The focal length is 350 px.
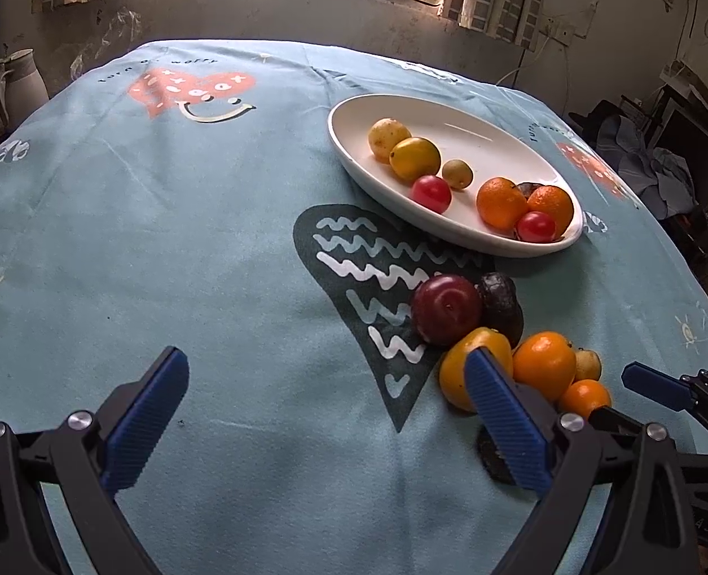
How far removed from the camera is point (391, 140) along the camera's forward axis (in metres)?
0.271

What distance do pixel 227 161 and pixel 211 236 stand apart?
3.27 inches

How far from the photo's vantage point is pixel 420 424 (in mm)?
159

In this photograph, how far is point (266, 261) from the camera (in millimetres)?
194

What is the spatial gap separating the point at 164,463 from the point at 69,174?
0.223 metres

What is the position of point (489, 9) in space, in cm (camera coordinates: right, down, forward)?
(39.5, -73.6, 66.5)

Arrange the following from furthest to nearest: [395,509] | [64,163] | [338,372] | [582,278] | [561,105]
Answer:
[561,105] → [582,278] → [64,163] → [338,372] → [395,509]

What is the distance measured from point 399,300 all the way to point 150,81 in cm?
36.6

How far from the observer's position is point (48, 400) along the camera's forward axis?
109mm

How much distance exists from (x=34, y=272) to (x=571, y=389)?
0.321 meters

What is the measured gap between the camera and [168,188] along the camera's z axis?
0.685 feet

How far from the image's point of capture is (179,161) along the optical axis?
22.8 centimetres

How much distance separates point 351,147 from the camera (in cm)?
27.8

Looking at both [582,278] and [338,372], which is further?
[582,278]

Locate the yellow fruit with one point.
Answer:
[458, 367]

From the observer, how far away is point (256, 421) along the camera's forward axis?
0.140m

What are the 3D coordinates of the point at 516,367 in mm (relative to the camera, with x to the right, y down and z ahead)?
(83, 42, 160)

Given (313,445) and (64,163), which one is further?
(64,163)
